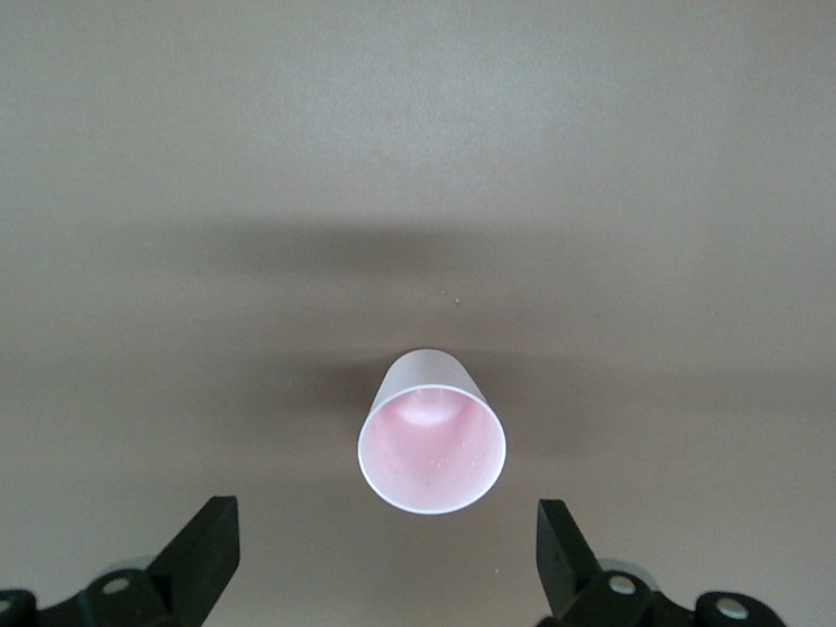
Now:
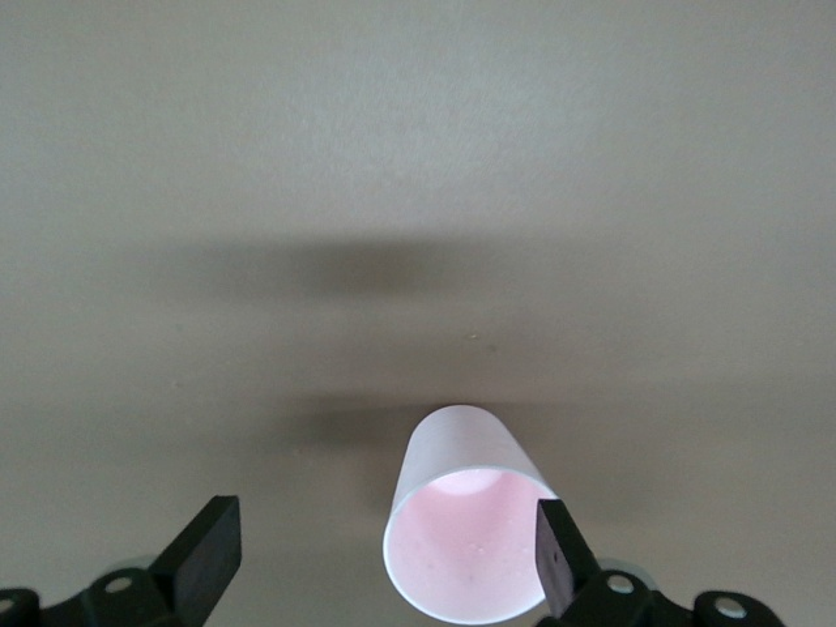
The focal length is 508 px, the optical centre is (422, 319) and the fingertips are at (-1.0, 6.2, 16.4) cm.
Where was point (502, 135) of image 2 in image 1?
[472, 125]
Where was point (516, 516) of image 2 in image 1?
[469, 440]
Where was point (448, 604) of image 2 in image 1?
[408, 498]
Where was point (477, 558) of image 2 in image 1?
[434, 469]
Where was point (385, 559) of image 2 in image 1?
[358, 457]
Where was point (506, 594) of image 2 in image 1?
[454, 495]
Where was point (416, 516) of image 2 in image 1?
[385, 434]
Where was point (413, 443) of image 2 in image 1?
[387, 378]
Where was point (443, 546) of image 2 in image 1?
[407, 460]
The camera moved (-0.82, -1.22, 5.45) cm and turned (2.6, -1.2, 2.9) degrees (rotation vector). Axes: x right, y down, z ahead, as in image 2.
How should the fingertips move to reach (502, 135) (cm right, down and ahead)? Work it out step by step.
In image 1: (472, 125)
Lens distortion: small
Corrected for the turn = (472, 125) rotated by (-2.6, 1.2, -2.9) degrees = (473, 148)
Disparity in x = 473 - 502 = -29 px
Pixels from centre = 473 - 422 = 51 px
Depth = (focal length * move right - pixels from centre * move ahead) / disparity = (508 * (-0.82) - 51 * 5.45) / (-29) = (-416.56 - 277.95) / (-29) = -694.51 / (-29) = 23.9 cm
Right of the camera = (x - centre x) * depth / focal length = (502 - 422) * 23.9 / 508 = 3.8 cm
Down from the camera = (y - centre y) * depth / focal length = (135 - 319) * 23.9 / 508 = -8.7 cm
From the fingertips = (right, down, depth) - fingertips = (3.8, -8.7, 23.9) - (-1.0, 6.2, 16.4) = (4.8, -14.9, 7.5) cm
Is that point where the fingertips would close? no
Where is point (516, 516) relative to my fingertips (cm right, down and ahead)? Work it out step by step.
In image 1: (469, 440)
Lens distortion: small
Corrected for the turn = (469, 440) rotated by (-2.6, 1.2, -2.9) degrees = (487, 462)
Disparity in y = 462 - 516 = -54 px
Pixels from centre = 462 - 319 = 143 px
Depth = (focal length * move down - pixels from centre * move ahead) / disparity = (508 * (-1.22) - 143 * 5.45) / (-54) = (-619.76 - 779.35) / (-54) = -1399.11 / (-54) = 25.9 cm
Right of the camera = (x - centre x) * depth / focal length = (516 - 422) * 25.9 / 508 = 4.8 cm
Down from the camera = (y - centre y) * depth / focal length = (516 - 319) * 25.9 / 508 = 10.0 cm
From the fingertips = (right, down, depth) - fingertips = (4.8, 10.0, 25.9) - (-1.0, 6.2, 16.4) = (5.8, 3.8, 9.5) cm
Is that point where the fingertips would close? no
